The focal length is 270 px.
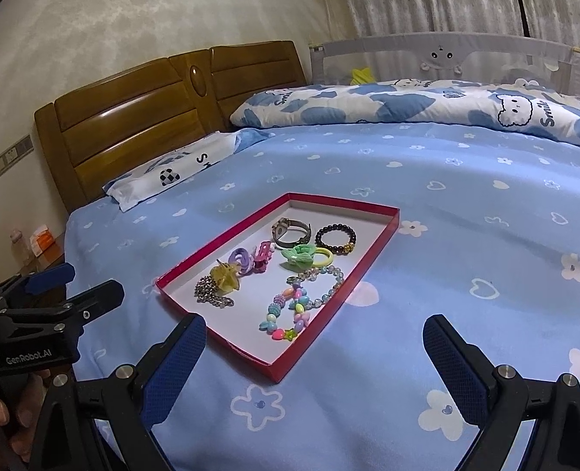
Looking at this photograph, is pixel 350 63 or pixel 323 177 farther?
pixel 350 63

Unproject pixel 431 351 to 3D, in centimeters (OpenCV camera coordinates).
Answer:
(5.9, 4.9, 9.3)

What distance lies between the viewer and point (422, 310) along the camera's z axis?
230 mm

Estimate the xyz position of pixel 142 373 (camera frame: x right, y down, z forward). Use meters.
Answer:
(-0.048, 0.043, 0.067)

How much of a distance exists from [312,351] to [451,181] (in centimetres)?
42.5

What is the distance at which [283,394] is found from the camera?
0.623 feet

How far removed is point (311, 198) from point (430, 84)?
107.7 centimetres

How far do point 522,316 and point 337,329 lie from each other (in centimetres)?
19.2

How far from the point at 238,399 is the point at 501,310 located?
263mm

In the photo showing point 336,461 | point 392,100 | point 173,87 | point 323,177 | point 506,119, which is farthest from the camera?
point 173,87

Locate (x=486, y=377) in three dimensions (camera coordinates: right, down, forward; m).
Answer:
(0.059, 0.043, 0.055)

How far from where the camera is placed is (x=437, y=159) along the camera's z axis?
1.784 ft

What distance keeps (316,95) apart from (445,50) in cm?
86.6

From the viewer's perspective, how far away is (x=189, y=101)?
1.21m

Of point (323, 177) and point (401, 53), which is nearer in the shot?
point (323, 177)

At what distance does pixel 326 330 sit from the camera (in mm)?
240

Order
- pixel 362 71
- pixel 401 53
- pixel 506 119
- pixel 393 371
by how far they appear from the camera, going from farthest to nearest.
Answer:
pixel 362 71, pixel 401 53, pixel 506 119, pixel 393 371

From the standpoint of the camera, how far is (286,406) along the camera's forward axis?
179 mm

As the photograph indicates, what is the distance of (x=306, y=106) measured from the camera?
117.1 centimetres

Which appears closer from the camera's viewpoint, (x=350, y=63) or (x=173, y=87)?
(x=173, y=87)

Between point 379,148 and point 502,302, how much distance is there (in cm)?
57.2

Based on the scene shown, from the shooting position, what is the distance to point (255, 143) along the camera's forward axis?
107.8 centimetres

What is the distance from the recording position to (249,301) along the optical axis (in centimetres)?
29.7
